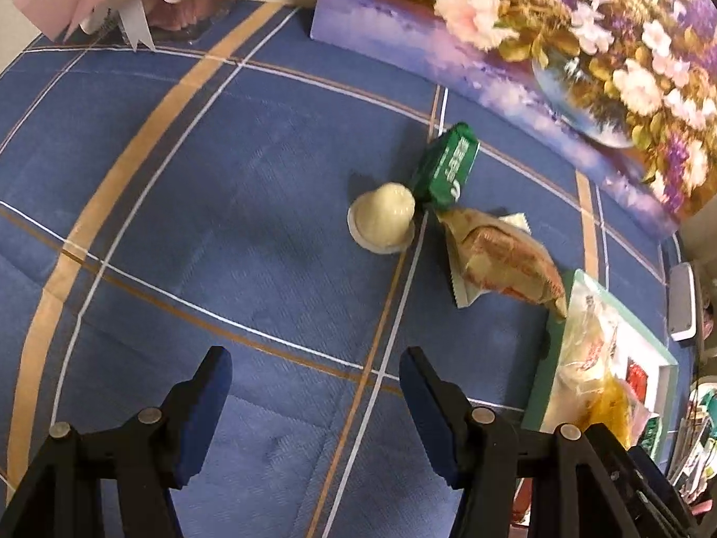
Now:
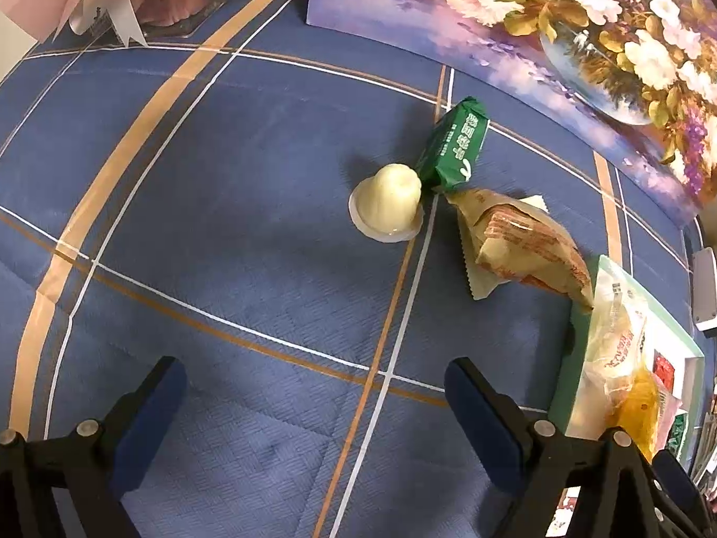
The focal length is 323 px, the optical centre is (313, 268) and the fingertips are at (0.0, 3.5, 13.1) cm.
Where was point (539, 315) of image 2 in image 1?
[517, 323]
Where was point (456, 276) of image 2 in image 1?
[443, 286]
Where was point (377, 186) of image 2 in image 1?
[374, 203]
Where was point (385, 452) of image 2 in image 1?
[376, 443]
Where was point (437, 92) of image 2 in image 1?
[431, 113]
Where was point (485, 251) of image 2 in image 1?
[470, 265]
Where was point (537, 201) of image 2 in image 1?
[518, 220]
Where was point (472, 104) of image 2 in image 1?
[464, 129]
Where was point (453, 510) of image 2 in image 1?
[438, 499]
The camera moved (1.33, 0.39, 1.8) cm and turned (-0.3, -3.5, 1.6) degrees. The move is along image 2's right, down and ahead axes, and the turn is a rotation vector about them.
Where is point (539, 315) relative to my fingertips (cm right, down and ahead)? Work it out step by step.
Match in image 1: (517, 323)
Lens distortion: too large to triangulate
Depth ≈ 18.5 cm
Right of the camera ≈ 15.9 cm
Down from the camera ≈ 3.3 cm
From the fingertips = (right, down, depth) − fingertips = (15.9, 3.3, 18.5) − (0.0, 3.5, 13.1) = (15.9, -0.2, 5.4) cm
If I closed now, would that point be between the fingertips? no
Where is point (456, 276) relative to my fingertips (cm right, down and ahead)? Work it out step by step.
Match in image 1: (443, 286)
Lens distortion: too large to triangulate
Depth ≈ 19.1 cm
Right of the camera ≈ 9.1 cm
Down from the camera ≈ 0.5 cm
From the fingertips = (right, down, depth) − fingertips = (9.1, 0.5, 19.1) − (0.0, 3.5, 13.1) = (9.1, -3.0, 6.0) cm
If I closed now, would that point be between the fingertips? no
